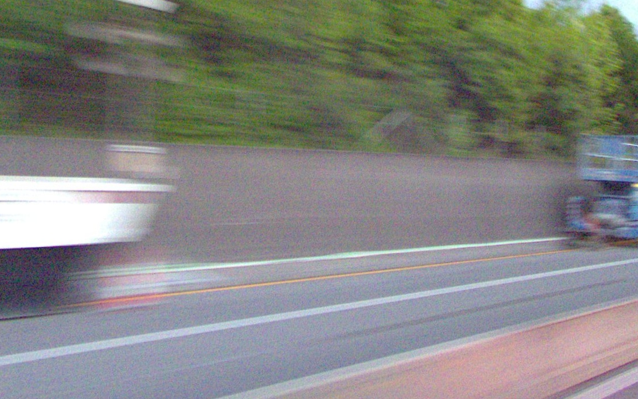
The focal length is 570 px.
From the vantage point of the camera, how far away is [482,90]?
21.9 metres

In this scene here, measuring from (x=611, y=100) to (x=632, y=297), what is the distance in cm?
2330

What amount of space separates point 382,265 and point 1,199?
682 centimetres

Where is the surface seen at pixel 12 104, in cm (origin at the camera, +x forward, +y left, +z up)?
(1248, 654, 195)

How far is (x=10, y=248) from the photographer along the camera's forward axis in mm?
6582

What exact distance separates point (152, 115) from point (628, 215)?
536 inches

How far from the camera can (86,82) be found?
40.8ft

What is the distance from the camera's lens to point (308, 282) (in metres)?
9.40

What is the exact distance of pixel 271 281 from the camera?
9.51 m

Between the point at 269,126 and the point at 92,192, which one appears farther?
the point at 269,126

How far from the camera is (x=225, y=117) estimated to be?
13.2 m

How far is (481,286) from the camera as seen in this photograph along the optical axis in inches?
350

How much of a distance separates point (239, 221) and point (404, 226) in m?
4.45

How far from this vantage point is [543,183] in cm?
1767

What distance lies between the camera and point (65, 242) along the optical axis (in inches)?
272

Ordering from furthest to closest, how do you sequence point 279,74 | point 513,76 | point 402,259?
point 513,76 → point 279,74 → point 402,259

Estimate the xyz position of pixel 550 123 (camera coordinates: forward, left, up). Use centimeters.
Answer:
(2316, -966, 306)

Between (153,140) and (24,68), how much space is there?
2.60 metres

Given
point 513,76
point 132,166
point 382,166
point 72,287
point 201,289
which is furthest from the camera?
point 513,76

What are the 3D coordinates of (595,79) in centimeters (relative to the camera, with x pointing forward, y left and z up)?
(2446, -1226, 511)

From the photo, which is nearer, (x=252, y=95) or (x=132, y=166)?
(x=132, y=166)

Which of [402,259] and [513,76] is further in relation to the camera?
[513,76]

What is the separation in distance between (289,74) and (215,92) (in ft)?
6.57
